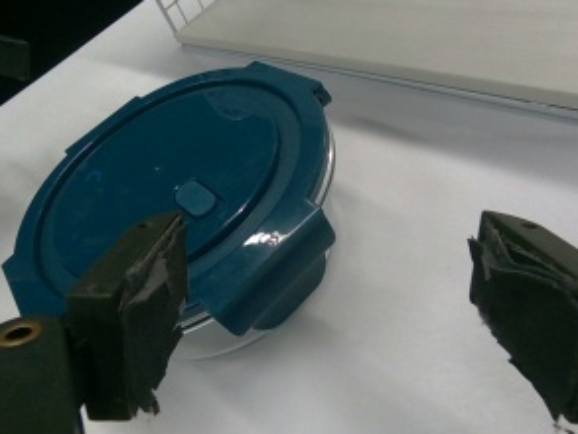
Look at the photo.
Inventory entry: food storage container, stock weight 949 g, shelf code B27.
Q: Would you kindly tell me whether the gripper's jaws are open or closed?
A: The gripper's jaws are open, with a wide gap between them.
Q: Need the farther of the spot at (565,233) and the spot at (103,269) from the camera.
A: the spot at (565,233)
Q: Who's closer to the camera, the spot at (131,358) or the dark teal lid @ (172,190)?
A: the spot at (131,358)
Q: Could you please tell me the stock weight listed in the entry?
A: 949 g
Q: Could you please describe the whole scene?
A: A round container with a dark teal lid sits on a white surface, between and partly behind the two worn black jaws of a gripper. Behind it, a pale flat panel and some thin white wire bars can be seen near the top, and the upper left corner is dark.
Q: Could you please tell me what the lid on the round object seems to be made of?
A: The lid seems to be made of plastic.
